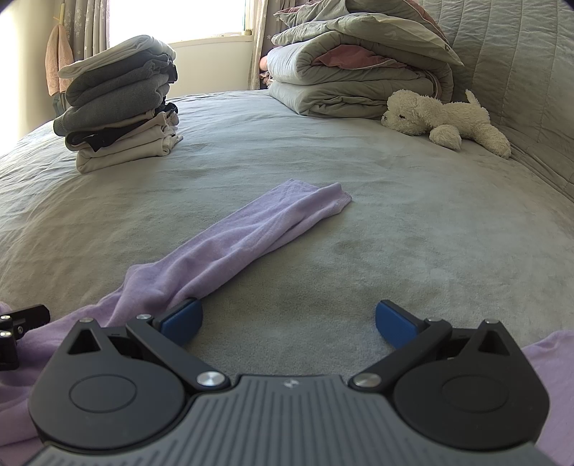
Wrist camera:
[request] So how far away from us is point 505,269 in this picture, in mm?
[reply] approximately 170 mm
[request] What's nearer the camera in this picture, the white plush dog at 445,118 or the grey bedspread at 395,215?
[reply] the grey bedspread
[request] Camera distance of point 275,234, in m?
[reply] approximately 0.186 m
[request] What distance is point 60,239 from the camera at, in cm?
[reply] approximately 18.4 cm
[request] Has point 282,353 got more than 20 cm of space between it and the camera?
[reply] nope
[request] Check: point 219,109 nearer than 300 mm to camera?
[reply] nope
